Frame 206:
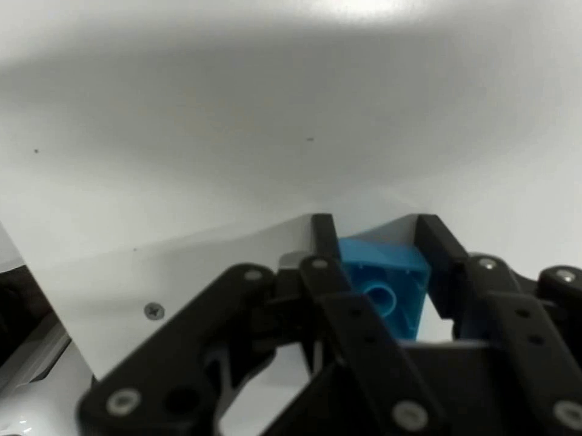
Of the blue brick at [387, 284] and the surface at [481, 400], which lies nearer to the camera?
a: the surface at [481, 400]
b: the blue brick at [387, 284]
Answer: a
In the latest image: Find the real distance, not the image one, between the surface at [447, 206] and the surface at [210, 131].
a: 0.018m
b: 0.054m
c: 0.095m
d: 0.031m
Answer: c
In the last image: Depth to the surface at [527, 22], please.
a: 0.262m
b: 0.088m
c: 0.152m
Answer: c
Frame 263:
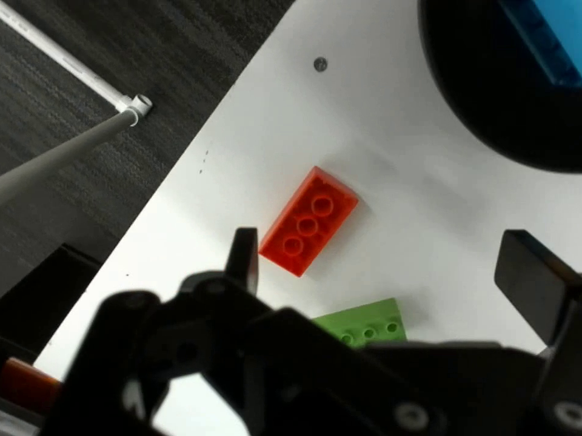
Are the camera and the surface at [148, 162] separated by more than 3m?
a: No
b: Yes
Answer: a
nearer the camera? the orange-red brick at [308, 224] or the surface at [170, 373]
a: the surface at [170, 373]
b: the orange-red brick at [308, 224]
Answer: a
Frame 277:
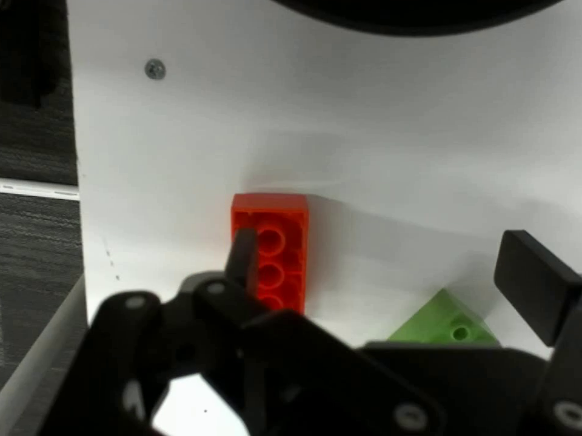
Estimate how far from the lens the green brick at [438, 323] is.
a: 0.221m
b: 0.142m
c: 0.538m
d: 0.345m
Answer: a
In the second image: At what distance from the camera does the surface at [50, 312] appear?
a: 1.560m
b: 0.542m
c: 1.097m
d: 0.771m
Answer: c
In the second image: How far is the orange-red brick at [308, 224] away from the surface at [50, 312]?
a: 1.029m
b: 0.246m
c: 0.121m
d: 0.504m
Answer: a
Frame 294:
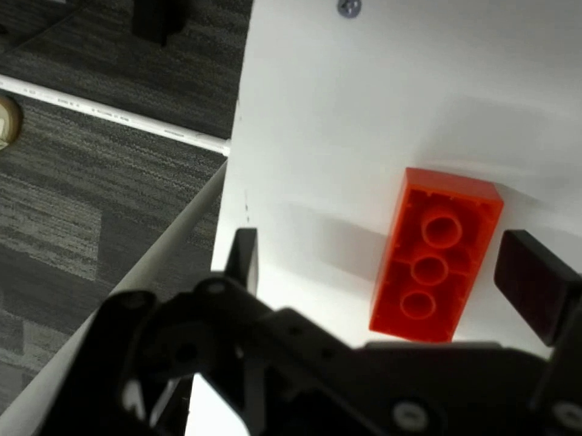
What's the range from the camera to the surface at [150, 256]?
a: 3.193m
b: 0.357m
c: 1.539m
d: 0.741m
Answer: d
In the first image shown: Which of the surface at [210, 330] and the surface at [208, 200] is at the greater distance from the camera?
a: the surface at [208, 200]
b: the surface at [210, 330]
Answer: a
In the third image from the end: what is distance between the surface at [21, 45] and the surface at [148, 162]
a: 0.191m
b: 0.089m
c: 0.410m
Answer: c
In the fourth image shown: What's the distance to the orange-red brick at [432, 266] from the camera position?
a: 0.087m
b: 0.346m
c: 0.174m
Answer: c
